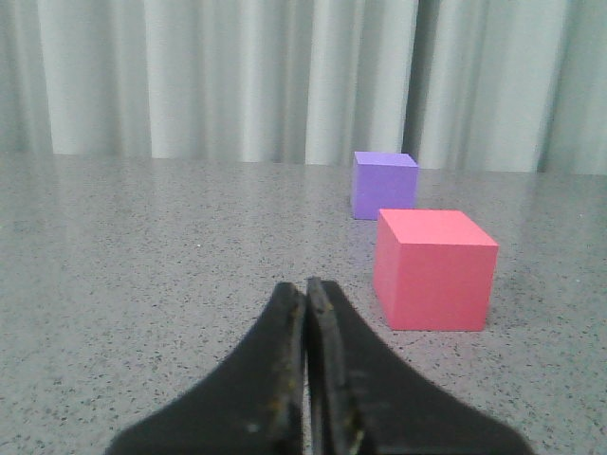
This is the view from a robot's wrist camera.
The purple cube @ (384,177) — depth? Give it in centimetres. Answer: About 47.3 centimetres.
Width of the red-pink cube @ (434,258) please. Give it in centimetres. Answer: About 8.2 centimetres.
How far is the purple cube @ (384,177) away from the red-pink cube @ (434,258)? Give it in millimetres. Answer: About 200 millimetres.
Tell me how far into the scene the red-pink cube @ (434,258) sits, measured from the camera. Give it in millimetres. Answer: About 282 millimetres.
